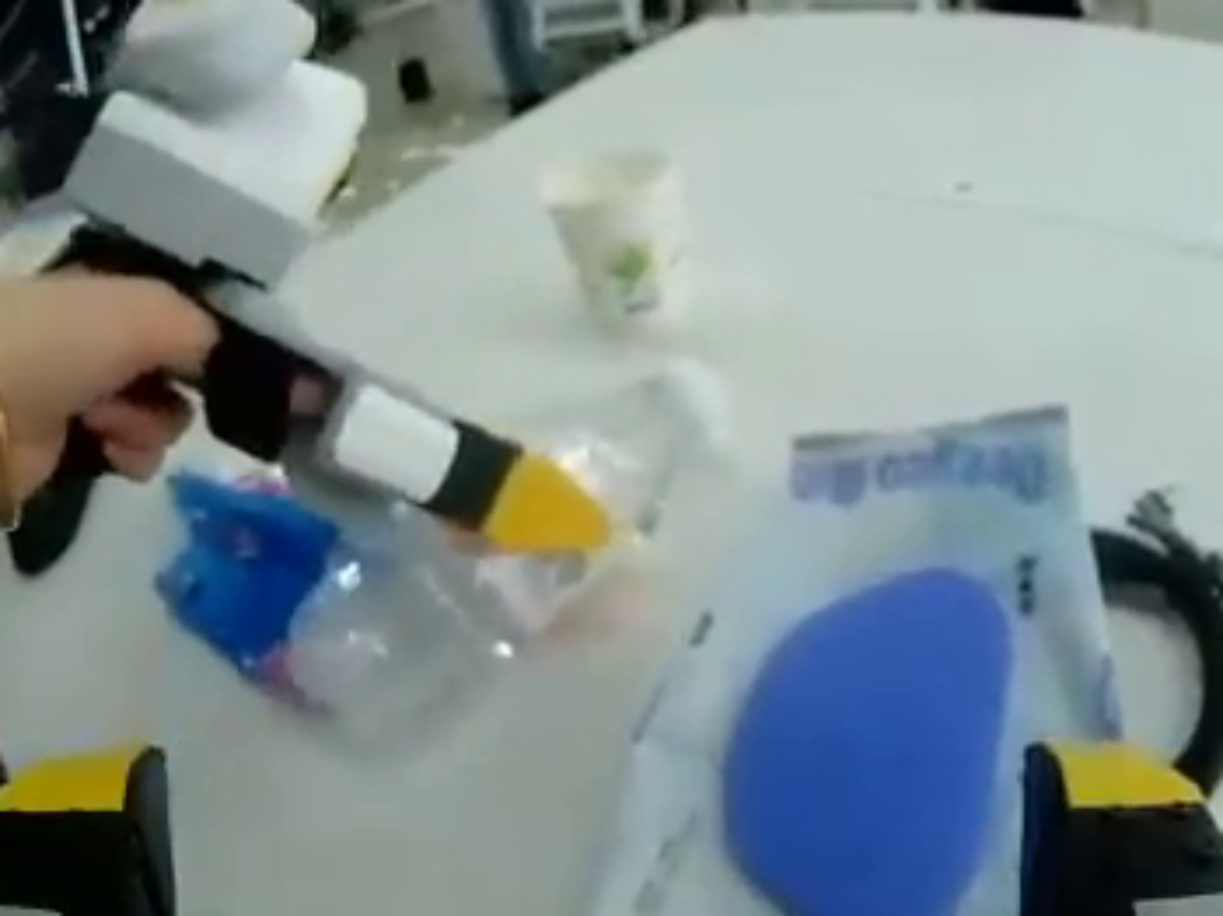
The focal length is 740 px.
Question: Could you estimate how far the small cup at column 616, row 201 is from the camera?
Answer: About 13.0 in

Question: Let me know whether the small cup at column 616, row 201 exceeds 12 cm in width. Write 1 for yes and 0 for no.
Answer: 0

